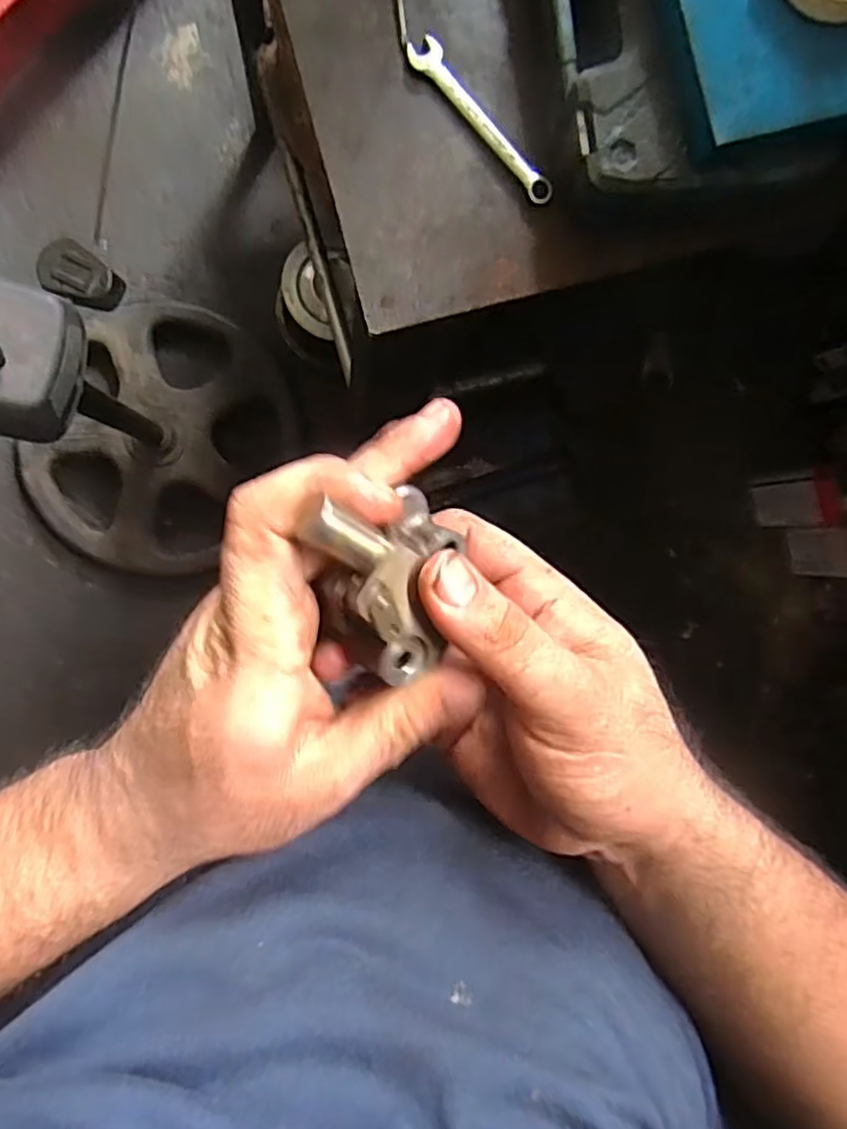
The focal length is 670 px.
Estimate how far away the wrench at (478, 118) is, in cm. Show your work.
Edge pixels: (409, 40), (540, 206)
True size parallel to the image plane: about 15.7 cm
Apparent size = sqrt((540 - 409)^2 + (206 - 40)^2) = 211 px
Distance = focal length * true size / apparent size = 670 * 15.7 / 211 = 49.9 cm
